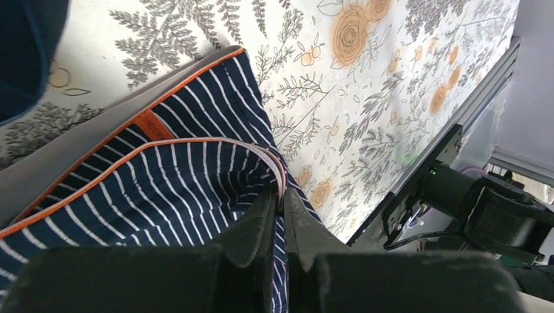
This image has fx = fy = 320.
(1) Give the depth of the spot at pixel (380, 53) relative to the camera.
Solution: The depth of the spot at pixel (380, 53) is 274 millimetres.
(2) how far away is the spot at pixel (11, 297) from the spot at pixel (460, 196)
Solution: The distance from the spot at pixel (460, 196) to the spot at pixel (11, 297) is 466 millimetres.
(3) Work out how far the spot at pixel (89, 22) is from the camera's viewpoint.
Solution: In this image, the depth of the spot at pixel (89, 22) is roughly 129 millimetres.
(4) how far is the spot at pixel (380, 53) from the spot at pixel (492, 184) in real life
Solution: The distance of the spot at pixel (492, 184) from the spot at pixel (380, 53) is about 252 millimetres.
(5) Check which of the spot at pixel (507, 79) and the spot at pixel (460, 196) is farther from the camera.
Solution: Comparing the spot at pixel (460, 196) and the spot at pixel (507, 79), the more distant object is the spot at pixel (507, 79).
